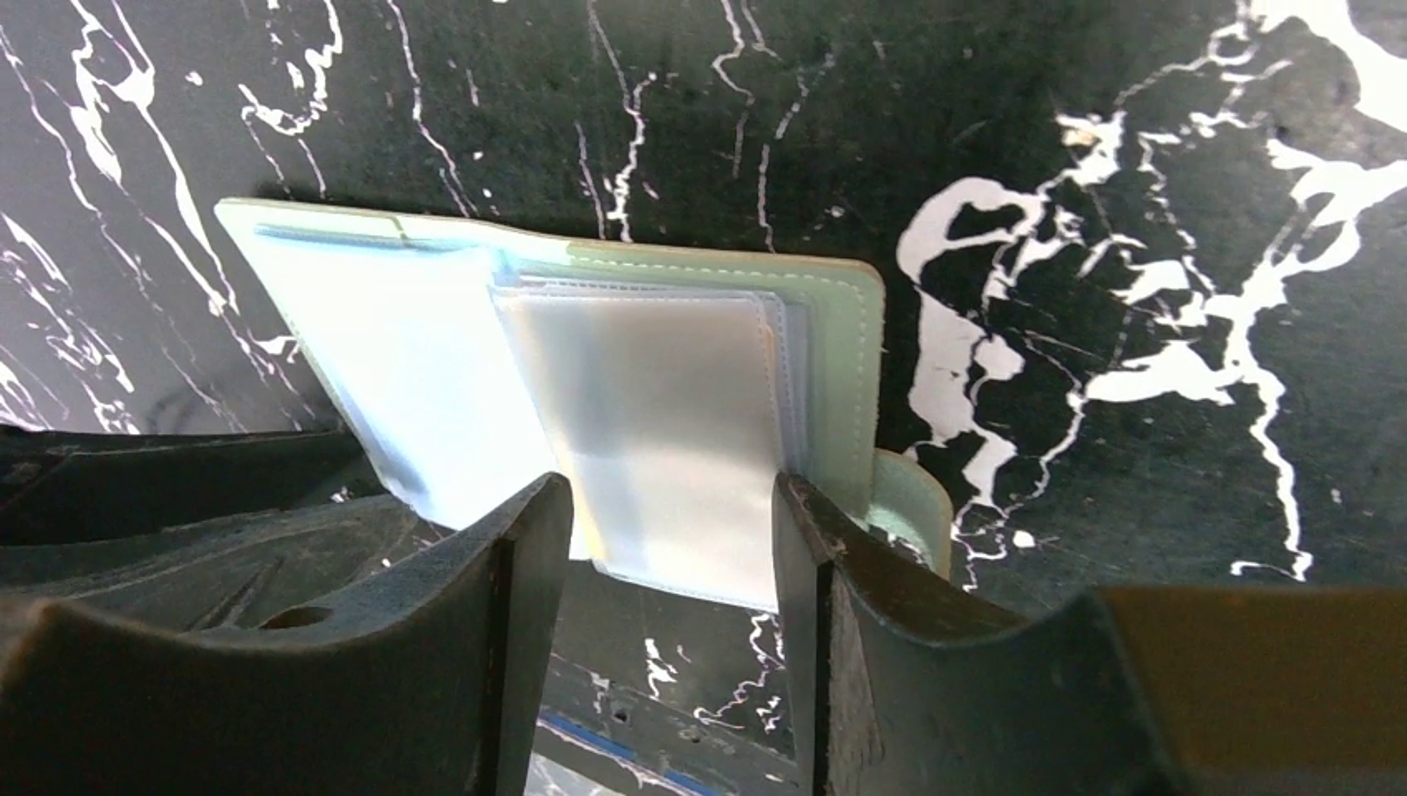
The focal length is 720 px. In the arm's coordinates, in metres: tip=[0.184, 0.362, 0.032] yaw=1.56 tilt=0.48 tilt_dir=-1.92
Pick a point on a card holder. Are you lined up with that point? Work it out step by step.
Card holder: pixel (657, 368)
Going straight down, the gripper lands at: (691, 453)
Error right in the picture: about -0.007 m
Error up in the picture: about 0.021 m
Picture right, in the arm's axes = (cos(yaw), sin(yaw)) = (cos(1.56), sin(1.56)) = (0.011, 1.000)
Picture up, in the arm's axes = (-sin(yaw), cos(yaw)) = (-1.000, 0.011)
Move = error right * picture right + error up * picture up = -0.007 * (0.011, 1.000) + 0.021 * (-1.000, 0.011) = (-0.021, -0.007) m
New position = tip + move = (0.184, 0.362) + (-0.021, -0.007) = (0.163, 0.355) m
Length of the move = sqrt((-0.021)^2 + (-0.007)^2) = 0.022 m
Lined up (within 0.02 m)? 0.022 >= 0.02, so no
